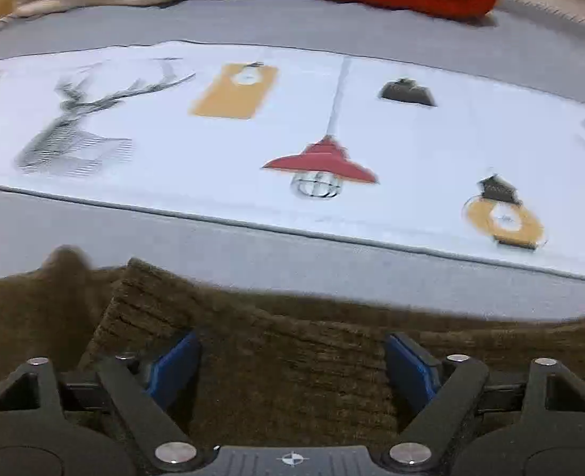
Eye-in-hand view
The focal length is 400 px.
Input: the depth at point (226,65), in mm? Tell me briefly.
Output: Point (226,65) has a depth from the camera of 418 mm.
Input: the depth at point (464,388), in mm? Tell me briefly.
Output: Point (464,388) has a depth from the camera of 77 mm.
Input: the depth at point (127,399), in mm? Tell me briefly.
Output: Point (127,399) has a depth from the camera of 72 mm.
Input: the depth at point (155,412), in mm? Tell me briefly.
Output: Point (155,412) has a depth from the camera of 68 mm.
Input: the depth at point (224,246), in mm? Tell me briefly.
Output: Point (224,246) has a depth from the camera of 232 mm.
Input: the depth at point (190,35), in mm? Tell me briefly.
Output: Point (190,35) has a depth from the camera of 507 mm.
